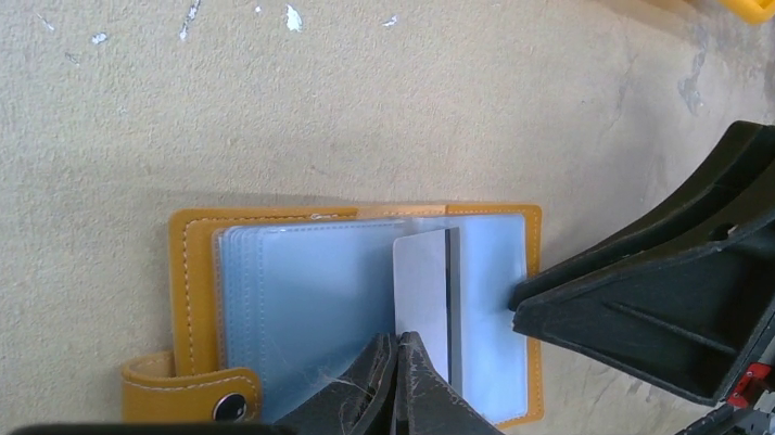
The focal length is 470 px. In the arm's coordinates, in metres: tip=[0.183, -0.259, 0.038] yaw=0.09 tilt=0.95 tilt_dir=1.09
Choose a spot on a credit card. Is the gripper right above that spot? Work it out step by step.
Credit card: pixel (422, 284)
Spot straight below the gripper: (355, 328)
Gap right in the image ≈ 0.021 m
Gap up in the image ≈ 0.016 m
Image right, in the arm's axes = (cos(yaw), sin(yaw)) = (cos(0.09), sin(0.09)) = (0.996, 0.090)
Image up, in the arm's axes = (-sin(yaw), cos(yaw)) = (-0.090, 0.996)
Move = gap right × image right + gap up × image up = 0.021 × (0.996, 0.090) + 0.016 × (-0.090, 0.996) = (0.019, 0.018) m
New position = tip + move = (0.183, -0.259) + (0.019, 0.018) = (0.202, -0.241) m
Length of the move = √(0.019² + 0.018²) = 0.026 m
Lined up (within 0.02 m)? 0.026 ≥ 0.02, so no
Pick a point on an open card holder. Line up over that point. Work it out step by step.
Open card holder: pixel (194, 282)
Spot straight below the gripper: (355, 328)
Gap right in the image ≈ -0.054 m
Gap up in the image ≈ 0.021 m
Image right, in the arm's axes = (cos(yaw), sin(yaw)) = (cos(0.09), sin(0.09)) = (0.996, 0.090)
Image up, in the arm's axes = (-sin(yaw), cos(yaw)) = (-0.090, 0.996)
Move = gap right × image right + gap up × image up = -0.054 × (0.996, 0.090) + 0.021 × (-0.090, 0.996) = (-0.056, 0.016) m
New position = tip + move = (0.183, -0.259) + (-0.056, 0.016) = (0.127, -0.243) m
Length of the move = √((-0.056)² + 0.016²) = 0.058 m
Lined up to begin with (within 0.02 m)? 0.058 ≥ 0.02, so no
